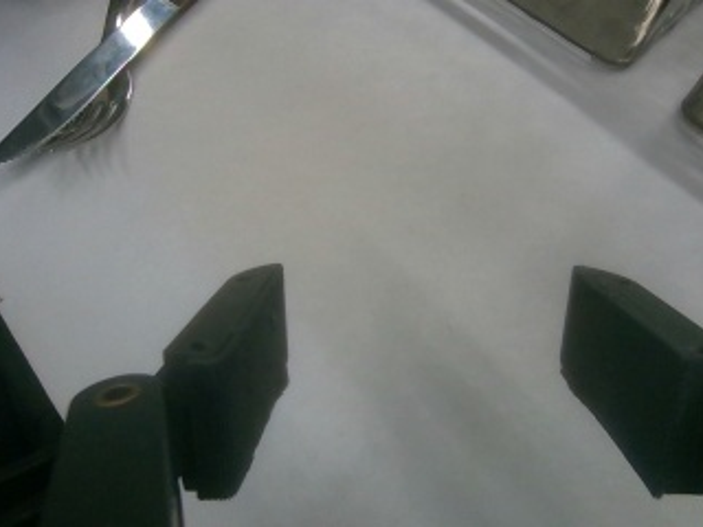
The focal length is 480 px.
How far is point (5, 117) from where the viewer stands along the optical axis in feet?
0.69

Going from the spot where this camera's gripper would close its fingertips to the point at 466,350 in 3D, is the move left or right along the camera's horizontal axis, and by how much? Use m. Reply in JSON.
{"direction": "right", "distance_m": 0.022}

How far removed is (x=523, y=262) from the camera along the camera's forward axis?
0.17 m

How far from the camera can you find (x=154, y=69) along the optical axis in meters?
0.22

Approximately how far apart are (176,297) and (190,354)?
11.0 cm

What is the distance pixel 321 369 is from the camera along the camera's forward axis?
6.22 inches

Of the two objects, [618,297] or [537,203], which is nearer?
[618,297]

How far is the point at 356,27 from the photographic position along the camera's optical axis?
0.22m

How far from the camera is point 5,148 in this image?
0.638 feet

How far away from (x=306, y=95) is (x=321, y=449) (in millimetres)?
140

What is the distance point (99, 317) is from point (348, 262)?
0.09 m

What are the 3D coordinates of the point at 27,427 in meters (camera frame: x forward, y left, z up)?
(0.169, 0.110, -0.056)

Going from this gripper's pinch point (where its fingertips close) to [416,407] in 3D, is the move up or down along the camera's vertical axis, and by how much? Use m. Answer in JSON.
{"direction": "down", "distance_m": 0.039}

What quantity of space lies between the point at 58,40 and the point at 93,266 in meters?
0.12

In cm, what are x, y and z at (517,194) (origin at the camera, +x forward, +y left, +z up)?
(17.6, -6.3, 2.6)

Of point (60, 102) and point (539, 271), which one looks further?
point (60, 102)

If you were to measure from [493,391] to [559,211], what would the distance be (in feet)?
0.23

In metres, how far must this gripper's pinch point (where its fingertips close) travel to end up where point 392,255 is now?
0.06

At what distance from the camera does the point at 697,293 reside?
0.16 m

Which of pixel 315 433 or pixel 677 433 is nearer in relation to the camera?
pixel 677 433

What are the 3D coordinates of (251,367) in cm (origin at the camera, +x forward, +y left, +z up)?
(7.9, 1.6, -1.7)

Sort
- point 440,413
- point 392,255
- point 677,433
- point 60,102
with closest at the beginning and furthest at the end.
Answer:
point 677,433 < point 440,413 < point 392,255 < point 60,102

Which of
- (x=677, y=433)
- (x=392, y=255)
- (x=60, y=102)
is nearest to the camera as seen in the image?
(x=677, y=433)

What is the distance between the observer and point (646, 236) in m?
0.17

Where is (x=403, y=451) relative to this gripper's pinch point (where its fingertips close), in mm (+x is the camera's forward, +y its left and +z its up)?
(35, 0, -51)

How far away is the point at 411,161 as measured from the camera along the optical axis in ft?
0.61

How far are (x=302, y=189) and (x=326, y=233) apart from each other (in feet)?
0.07
